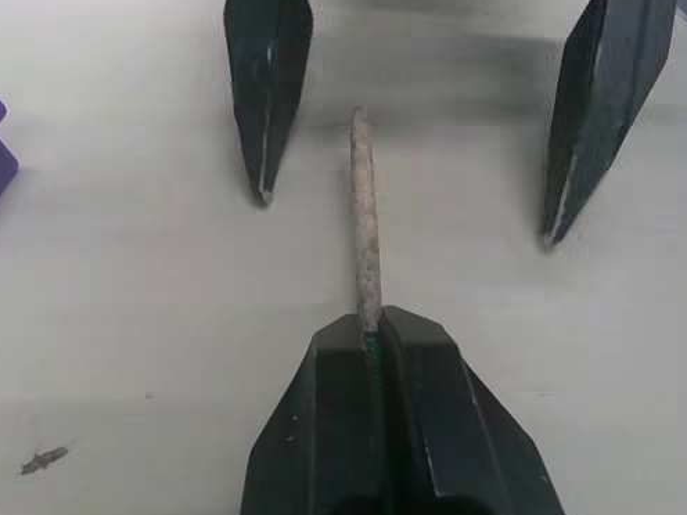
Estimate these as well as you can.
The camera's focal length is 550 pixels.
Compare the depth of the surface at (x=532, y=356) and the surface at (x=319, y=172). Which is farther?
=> The surface at (x=319, y=172)
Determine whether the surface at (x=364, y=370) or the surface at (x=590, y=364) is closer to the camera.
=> The surface at (x=364, y=370)
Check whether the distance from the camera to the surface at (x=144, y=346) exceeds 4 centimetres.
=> Yes
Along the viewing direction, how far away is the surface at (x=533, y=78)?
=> 15.4 centimetres
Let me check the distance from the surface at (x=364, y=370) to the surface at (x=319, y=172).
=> 6.7 centimetres
